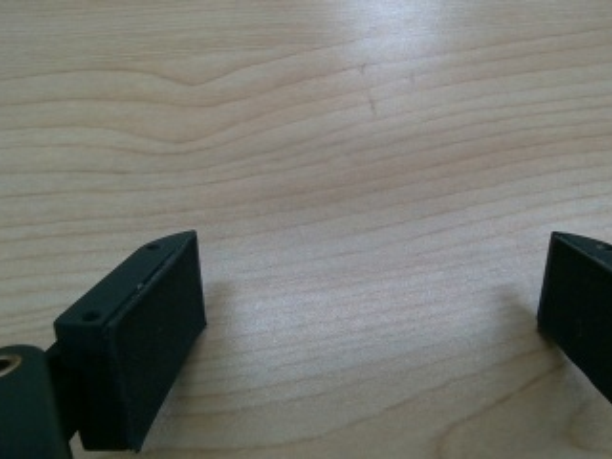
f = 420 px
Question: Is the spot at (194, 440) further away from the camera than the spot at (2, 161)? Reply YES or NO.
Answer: NO.

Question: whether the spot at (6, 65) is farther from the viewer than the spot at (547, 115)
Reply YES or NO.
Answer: YES.

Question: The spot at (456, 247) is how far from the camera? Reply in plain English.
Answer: Seen from the camera, the spot at (456, 247) lies at a depth of 10.8 cm.

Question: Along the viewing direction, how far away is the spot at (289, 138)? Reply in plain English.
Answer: The z-distance from the camera to the spot at (289, 138) is 12.9 cm.

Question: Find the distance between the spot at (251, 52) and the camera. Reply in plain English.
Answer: The camera sees the spot at (251, 52) at a depth of 14.9 cm.

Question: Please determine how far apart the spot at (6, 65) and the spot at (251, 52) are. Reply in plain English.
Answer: As the crow flies, the spot at (6, 65) to the spot at (251, 52) is 8.6 cm.

